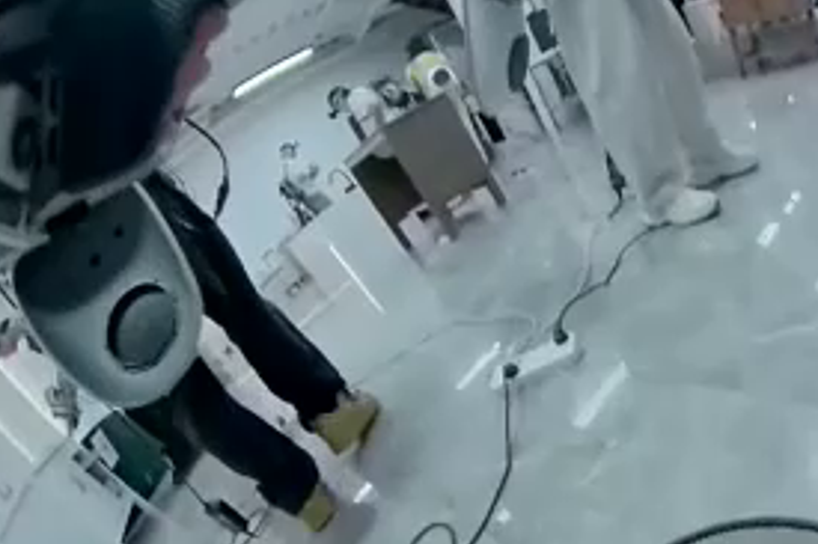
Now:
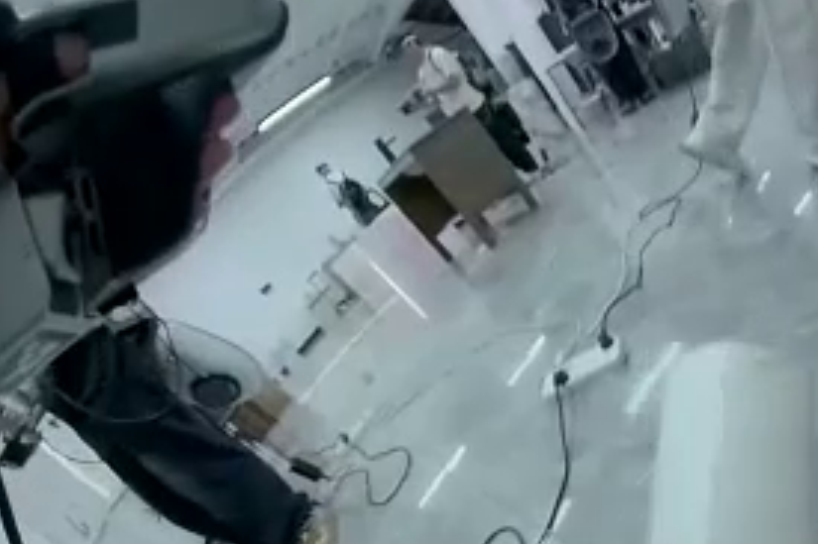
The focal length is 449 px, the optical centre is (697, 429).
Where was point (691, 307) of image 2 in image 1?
[651, 310]
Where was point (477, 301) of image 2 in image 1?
[431, 292]
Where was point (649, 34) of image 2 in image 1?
hidden
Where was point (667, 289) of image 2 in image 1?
[628, 291]
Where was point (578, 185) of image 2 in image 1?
[547, 186]
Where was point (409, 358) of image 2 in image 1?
[356, 344]
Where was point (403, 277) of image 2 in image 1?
[359, 263]
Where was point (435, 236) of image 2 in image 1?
[397, 223]
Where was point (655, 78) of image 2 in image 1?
hidden
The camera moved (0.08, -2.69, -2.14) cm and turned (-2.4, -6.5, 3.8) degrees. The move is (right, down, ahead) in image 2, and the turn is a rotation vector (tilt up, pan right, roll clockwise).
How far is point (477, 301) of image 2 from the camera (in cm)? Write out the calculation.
Same point in image 1: (431, 292)
Lens distortion: too large to triangulate
Depth by eye ≈ 192.5 cm
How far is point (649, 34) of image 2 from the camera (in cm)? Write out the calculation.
Same point in image 1: hidden, so can't triangulate
Depth by eye ≈ 322.9 cm
